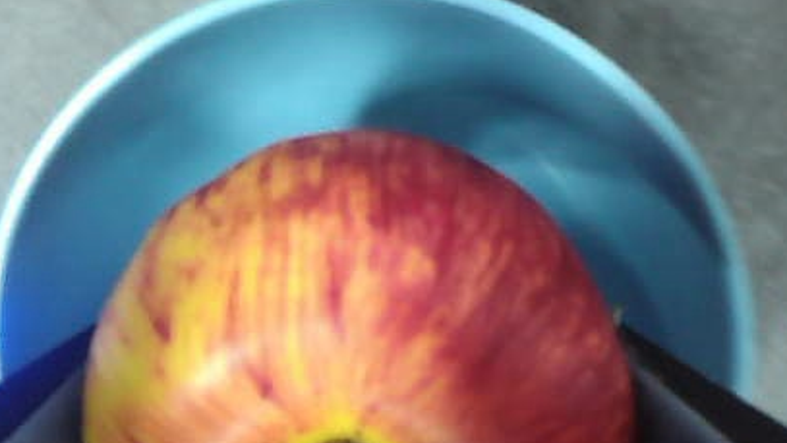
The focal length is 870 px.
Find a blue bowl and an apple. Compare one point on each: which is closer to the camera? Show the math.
Blue bowl: pixel (279, 60), depth: about 15.9 cm
Apple: pixel (356, 362), depth: about 8.8 cm
Depths: 8.8 < 15.9
Answer: apple
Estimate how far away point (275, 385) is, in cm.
8.8
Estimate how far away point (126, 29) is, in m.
0.187
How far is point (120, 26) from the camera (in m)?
0.187
